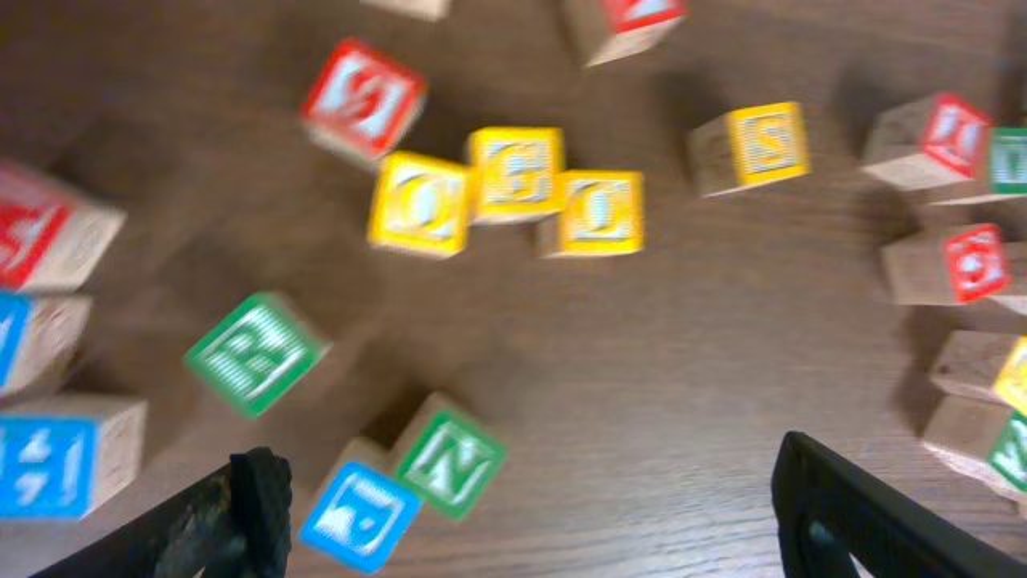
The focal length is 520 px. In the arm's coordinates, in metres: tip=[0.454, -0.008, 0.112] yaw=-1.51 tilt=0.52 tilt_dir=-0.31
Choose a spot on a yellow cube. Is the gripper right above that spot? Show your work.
Yellow cube: at (419, 214)
Going straight down, the gripper lands at: (451, 379)
Error right in the picture ≈ -0.014 m
Error up in the picture ≈ 0.062 m
Picture right, in the arm's axes = (cos(yaw), sin(yaw)) = (cos(-1.51), sin(-1.51)) = (0.061, -0.998)
Picture up, in the arm's axes = (-sin(yaw), cos(yaw)) = (0.998, 0.061)
Move = error right × picture right + error up × picture up = -0.014 × (0.061, -0.998) + 0.062 × (0.998, 0.061) = (0.061, 0.018) m
Goal = tip + move = (0.454, -0.008) + (0.061, 0.018) = (0.515, 0.010) m
Distance to move = √(0.061² + 0.018²) = 0.064 m
Lined up (within 0.02 m)? 0.064 ≥ 0.02, so no
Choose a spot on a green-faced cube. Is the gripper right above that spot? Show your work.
Green-faced cube: at (262, 350)
Going straight down, the gripper lands at: (451, 379)
Error right in the picture ≈ -0.064 m
Error up in the picture ≈ 0.015 m
Picture right, in the arm's axes = (cos(yaw), sin(yaw)) = (cos(-1.51), sin(-1.51)) = (0.061, -0.998)
Picture up, in the arm's axes = (-sin(yaw), cos(yaw)) = (0.998, 0.061)
Move = error right × picture right + error up × picture up = -0.064 × (0.061, -0.998) + 0.015 × (0.998, 0.061) = (0.011, 0.065) m
Goal = tip + move = (0.454, -0.008) + (0.011, 0.065) = (0.465, 0.057) m
Distance to move = √(0.011² + 0.065²) = 0.066 m
Lined up (within 0.02 m)? 0.066 ≥ 0.02, so no
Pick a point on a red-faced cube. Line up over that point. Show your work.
Red-faced cube: at (365, 101)
Going straight down, the gripper lands at: (451, 379)
Error right in the picture ≈ -0.033 m
Error up in the picture ≈ 0.099 m
Picture right, in the arm's axes = (cos(yaw), sin(yaw)) = (cos(-1.51), sin(-1.51)) = (0.061, -0.998)
Picture up, in the arm's axes = (-sin(yaw), cos(yaw)) = (0.998, 0.061)
Move = error right × picture right + error up × picture up = -0.033 × (0.061, -0.998) + 0.099 × (0.998, 0.061) = (0.097, 0.039) m
Goal = tip + move = (0.454, -0.008) + (0.097, 0.039) = (0.551, 0.031) m
Distance to move = √(0.097² + 0.039²) = 0.105 m
Lined up already (within 0.02 m)? 0.105 ≥ 0.02, so no
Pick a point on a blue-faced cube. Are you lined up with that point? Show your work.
Blue-faced cube: at (73, 432)
Going straight down, the gripper lands at: (451, 379)
Error right in the picture ≈ -0.119 m
Error up in the picture ≈ -0.010 m
Picture right, in the arm's axes = (cos(yaw), sin(yaw)) = (cos(-1.51), sin(-1.51)) = (0.061, -0.998)
Picture up, in the arm's axes = (-sin(yaw), cos(yaw)) = (0.998, 0.061)
Move = error right × picture right + error up × picture up = -0.119 × (0.061, -0.998) + (-0.010) × (0.998, 0.061) = (-0.017, 0.118) m
Goal = tip + move = (0.454, -0.008) + (-0.017, 0.118) = (0.437, 0.110) m
Distance to move = √((-0.017)² + 0.118²) = 0.119 m
Lined up (within 0.02 m)? 0.119 ≥ 0.02, so no
